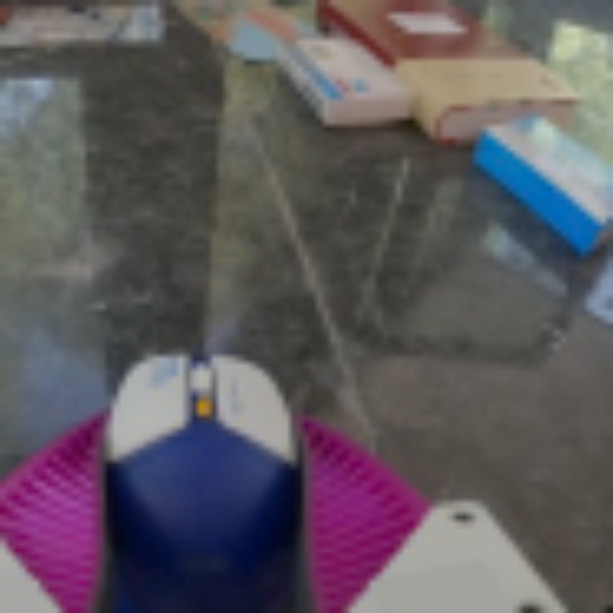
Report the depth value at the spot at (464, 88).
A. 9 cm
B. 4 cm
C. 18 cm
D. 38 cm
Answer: D.
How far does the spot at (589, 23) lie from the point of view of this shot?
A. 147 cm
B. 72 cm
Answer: B.
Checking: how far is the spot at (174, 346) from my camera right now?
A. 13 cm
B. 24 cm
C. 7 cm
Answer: B.
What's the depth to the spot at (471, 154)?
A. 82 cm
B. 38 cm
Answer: B.
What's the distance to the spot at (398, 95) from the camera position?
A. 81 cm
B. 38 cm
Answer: B.
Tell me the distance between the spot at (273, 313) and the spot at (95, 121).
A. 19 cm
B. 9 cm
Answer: A.
